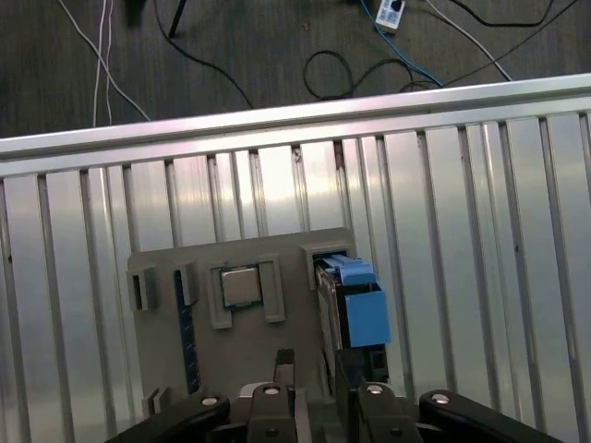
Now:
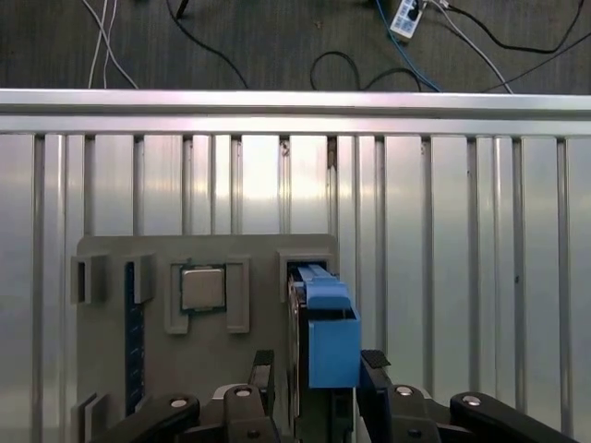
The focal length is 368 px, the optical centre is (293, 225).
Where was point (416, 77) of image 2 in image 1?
[407, 66]
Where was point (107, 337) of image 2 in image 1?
[163, 338]
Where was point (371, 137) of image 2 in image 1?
[372, 137]
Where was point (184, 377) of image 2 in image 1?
[233, 366]
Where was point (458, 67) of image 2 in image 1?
[446, 51]
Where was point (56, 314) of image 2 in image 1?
[116, 323]
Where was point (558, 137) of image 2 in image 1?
[539, 117]
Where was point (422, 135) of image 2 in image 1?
[417, 129]
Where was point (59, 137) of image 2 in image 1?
[100, 169]
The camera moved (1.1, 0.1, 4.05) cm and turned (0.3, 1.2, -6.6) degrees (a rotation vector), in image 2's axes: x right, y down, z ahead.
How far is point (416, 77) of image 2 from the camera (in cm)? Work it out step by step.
Same point in image 1: (407, 66)
Lens distortion: small
Corrected for the turn = (407, 66) rotated by (-0.3, -1.2, 6.6) degrees = (416, 83)
Parallax in y = 83 − 77 = 6 px, too small to triangulate
Depth by eye ≈ 117.5 cm
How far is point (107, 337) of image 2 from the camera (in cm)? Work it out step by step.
Same point in image 1: (163, 338)
Lens distortion: small
Corrected for the turn = (163, 338) rotated by (-0.3, -1.2, 6.6) degrees = (142, 325)
Parallax in x = 142 − 107 = 35 px
Pixels from centre = 142 − 293 = -151 px
Depth = (focal length × move right − pixels from centre × move ahead) ÷ parallax = (368 × 1.1 − (-151) × 4.05) ÷ 35 = (404.8 − (-611.55)) ÷ 35 = 1016.35 ÷ 35 = 29.0 cm
